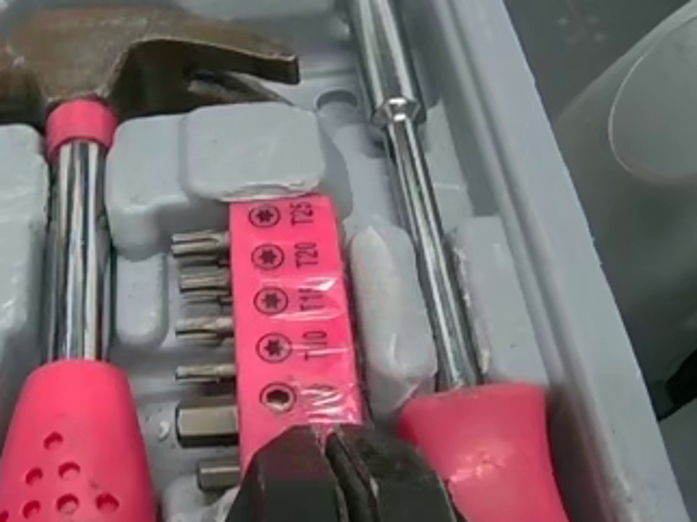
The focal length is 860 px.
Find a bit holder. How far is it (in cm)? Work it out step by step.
Position in the image: (284, 315)
Opposite edges: (234, 336), (348, 323)
Apparent size = √((348 - 234)² + (336 - 323)²) = 115 px
Physical size ≈ 1.5 cm
Distance from the camera = focal length · physical size / apparent size = 860 · 1.5 / 115 = 11.2 cm
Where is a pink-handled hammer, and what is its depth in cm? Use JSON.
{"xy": [59, 501], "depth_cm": 10.2}
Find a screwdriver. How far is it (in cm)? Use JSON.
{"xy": [509, 479], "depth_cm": 9.5}
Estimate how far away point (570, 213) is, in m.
0.12
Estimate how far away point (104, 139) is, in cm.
13.8
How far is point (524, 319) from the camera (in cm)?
11.7
